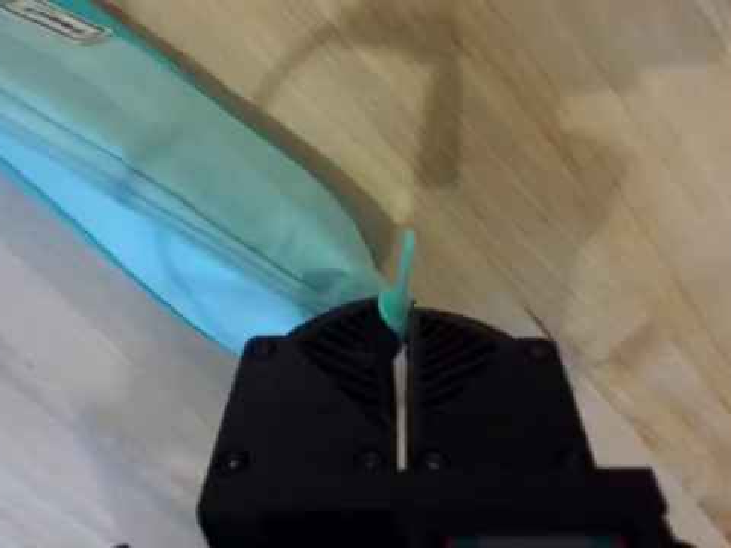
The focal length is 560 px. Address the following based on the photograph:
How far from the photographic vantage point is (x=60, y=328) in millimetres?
307

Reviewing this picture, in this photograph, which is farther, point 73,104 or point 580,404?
point 580,404

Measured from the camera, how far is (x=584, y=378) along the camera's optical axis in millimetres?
292

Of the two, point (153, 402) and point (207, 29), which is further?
point (153, 402)

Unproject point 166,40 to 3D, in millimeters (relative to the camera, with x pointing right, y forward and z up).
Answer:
(-87, 249, 103)

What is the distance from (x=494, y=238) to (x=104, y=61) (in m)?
0.183

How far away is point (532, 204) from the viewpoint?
260 mm

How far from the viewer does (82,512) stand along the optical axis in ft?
1.158

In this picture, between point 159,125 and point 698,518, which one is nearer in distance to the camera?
point 159,125

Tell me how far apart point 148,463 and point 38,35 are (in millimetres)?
238

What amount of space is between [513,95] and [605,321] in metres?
0.124

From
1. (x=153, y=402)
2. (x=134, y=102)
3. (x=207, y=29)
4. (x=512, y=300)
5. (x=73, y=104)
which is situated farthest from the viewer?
(x=153, y=402)

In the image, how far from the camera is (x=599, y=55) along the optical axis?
0.234 meters

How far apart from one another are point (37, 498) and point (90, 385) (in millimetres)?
94

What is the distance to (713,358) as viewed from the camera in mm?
282

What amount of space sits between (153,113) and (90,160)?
3.5cm

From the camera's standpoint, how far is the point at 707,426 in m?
0.297

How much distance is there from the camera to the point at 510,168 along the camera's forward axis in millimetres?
255

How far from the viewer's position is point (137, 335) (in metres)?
0.305

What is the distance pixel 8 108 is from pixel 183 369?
0.545 feet

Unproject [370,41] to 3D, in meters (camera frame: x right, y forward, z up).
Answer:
(0.002, 0.240, 0.101)

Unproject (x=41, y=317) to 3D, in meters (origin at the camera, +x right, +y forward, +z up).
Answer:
(-0.171, 0.305, -0.023)

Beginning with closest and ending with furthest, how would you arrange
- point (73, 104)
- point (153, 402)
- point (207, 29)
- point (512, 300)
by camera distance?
1. point (73, 104)
2. point (207, 29)
3. point (512, 300)
4. point (153, 402)
